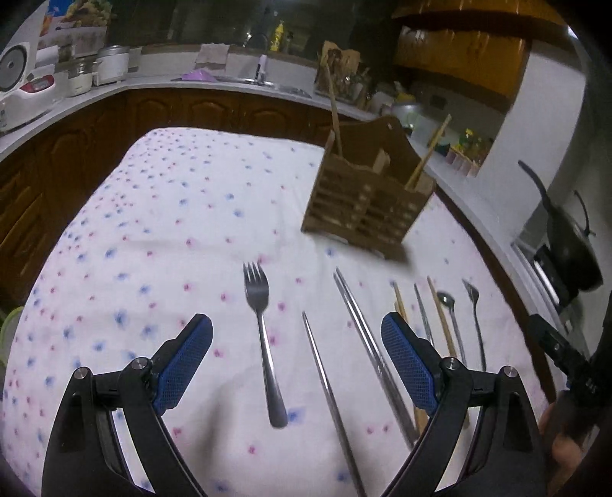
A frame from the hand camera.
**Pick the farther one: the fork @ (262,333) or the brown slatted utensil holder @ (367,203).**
The brown slatted utensil holder, by depth.

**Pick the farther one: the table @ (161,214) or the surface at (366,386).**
The table @ (161,214), by depth.

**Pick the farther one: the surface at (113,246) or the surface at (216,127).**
The surface at (216,127), by depth.

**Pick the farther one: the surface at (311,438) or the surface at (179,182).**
The surface at (179,182), by depth.

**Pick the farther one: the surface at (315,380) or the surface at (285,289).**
The surface at (285,289), by depth.

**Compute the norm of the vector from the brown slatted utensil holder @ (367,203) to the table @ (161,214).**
Roughly 26.5 cm in a straight line.

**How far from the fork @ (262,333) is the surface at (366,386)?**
Straight line: 11.1 cm.

